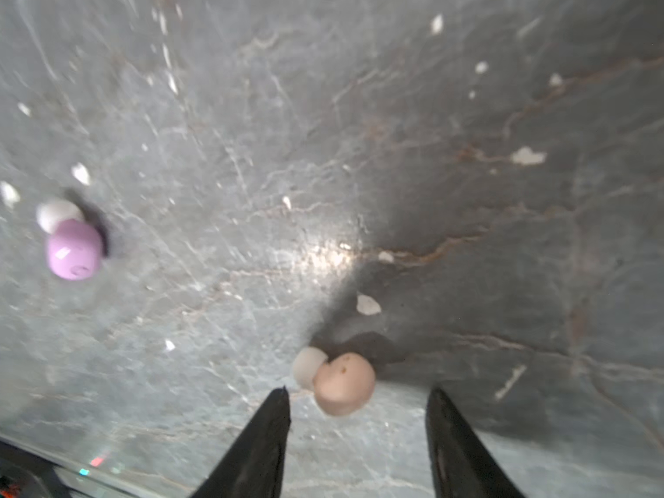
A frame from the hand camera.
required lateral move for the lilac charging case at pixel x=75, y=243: left
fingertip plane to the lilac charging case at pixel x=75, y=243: 3.0 centimeters
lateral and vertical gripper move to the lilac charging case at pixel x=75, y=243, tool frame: 10.4 centimeters left, 3.8 centimeters up
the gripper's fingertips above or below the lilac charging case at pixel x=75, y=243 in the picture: below
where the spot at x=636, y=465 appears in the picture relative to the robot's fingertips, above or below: below
